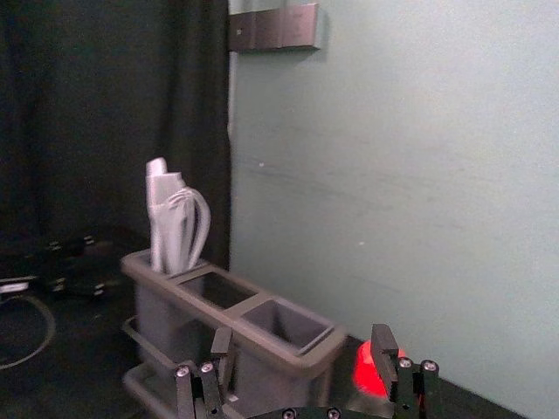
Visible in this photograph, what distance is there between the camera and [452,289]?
0.711 m

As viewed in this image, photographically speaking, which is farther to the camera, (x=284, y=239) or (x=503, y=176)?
(x=284, y=239)

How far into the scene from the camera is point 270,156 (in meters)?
0.927

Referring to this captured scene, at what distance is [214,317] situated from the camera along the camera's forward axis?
0.888 feet

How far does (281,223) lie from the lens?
946 millimetres

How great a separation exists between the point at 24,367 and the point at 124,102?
0.615 m

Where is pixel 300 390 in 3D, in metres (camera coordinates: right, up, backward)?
(0.016, -0.132, -0.249)

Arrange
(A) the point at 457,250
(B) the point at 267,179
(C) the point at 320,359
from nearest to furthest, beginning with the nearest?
(C) the point at 320,359
(A) the point at 457,250
(B) the point at 267,179

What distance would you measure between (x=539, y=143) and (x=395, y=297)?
41.6 cm

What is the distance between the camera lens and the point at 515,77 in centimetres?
58.5

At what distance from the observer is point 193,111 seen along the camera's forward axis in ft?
3.021

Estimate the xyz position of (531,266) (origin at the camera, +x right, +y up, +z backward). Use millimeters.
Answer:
(460, -103, -621)

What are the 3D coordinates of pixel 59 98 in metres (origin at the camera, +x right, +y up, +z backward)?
(-0.475, 0.243, -0.738)

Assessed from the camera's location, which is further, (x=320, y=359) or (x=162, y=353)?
(x=162, y=353)

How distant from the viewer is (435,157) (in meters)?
0.684

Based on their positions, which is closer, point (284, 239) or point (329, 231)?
point (329, 231)

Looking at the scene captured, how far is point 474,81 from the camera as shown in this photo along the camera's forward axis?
0.622 m

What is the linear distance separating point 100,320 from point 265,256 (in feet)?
1.796

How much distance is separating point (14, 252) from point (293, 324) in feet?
2.245

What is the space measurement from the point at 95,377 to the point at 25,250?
45.1 cm

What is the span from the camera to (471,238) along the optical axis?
673 mm

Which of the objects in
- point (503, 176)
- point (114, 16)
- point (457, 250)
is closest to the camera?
point (503, 176)

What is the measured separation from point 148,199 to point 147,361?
592mm
